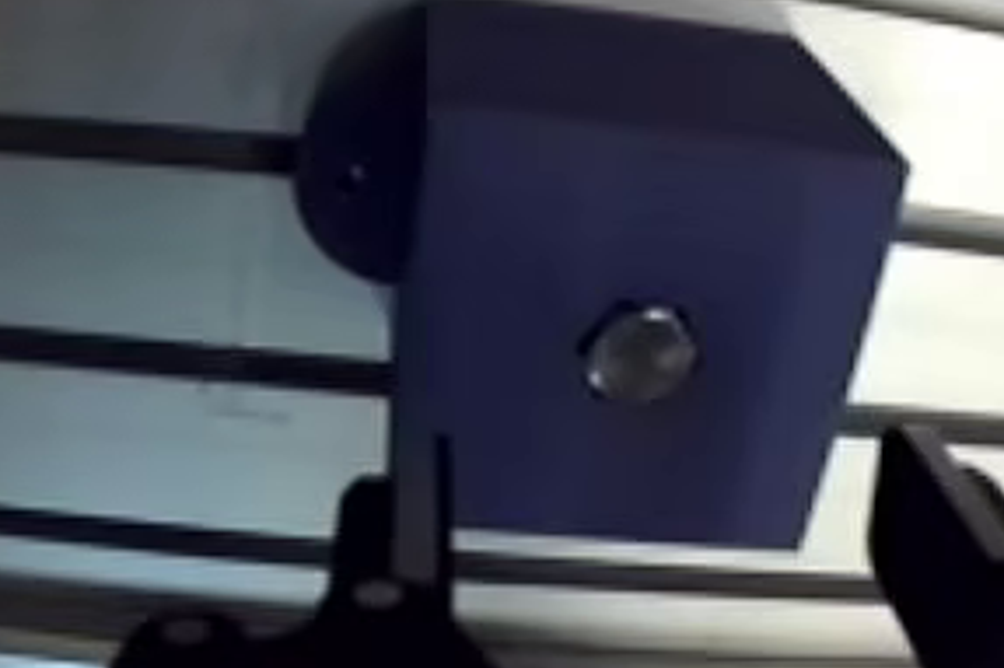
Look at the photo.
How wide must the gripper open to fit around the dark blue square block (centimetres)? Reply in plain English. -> Best guess: 7.4 cm.
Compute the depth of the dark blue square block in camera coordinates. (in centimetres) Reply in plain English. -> About 19.7 cm.
